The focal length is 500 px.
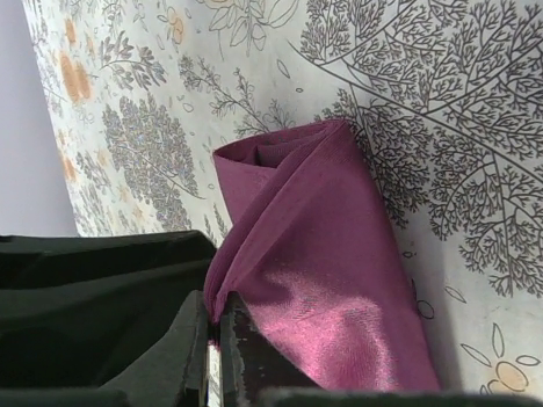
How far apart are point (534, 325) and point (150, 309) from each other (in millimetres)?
114

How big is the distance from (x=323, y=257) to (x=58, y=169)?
21.54 inches

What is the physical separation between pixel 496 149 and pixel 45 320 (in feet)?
0.437

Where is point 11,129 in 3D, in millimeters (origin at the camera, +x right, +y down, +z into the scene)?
(-310, -89, 573)

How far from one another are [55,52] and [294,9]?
1.142 ft

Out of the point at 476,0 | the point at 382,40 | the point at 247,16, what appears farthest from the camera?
the point at 247,16

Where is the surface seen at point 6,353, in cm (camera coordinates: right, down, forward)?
(-8.0, 4.5, 14.1)

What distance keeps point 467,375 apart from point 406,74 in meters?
0.096

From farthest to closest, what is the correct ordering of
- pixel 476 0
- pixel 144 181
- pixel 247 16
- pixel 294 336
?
pixel 144 181
pixel 247 16
pixel 294 336
pixel 476 0

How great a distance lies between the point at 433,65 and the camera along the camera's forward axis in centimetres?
14.2

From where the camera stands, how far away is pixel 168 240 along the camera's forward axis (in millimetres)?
190

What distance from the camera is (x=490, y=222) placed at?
142mm

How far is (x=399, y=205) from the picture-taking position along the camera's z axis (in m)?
0.166

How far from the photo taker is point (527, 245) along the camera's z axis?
0.443 ft

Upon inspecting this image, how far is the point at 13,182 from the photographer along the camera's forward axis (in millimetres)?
599

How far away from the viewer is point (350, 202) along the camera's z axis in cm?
16.7

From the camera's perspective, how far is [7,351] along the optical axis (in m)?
0.141

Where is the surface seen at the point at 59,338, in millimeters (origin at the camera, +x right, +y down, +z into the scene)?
(-67, 42, 149)

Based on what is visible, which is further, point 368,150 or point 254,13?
point 254,13

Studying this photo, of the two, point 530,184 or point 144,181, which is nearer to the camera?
point 530,184

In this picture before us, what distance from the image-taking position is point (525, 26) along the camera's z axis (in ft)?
0.394

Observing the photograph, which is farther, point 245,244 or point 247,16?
point 247,16
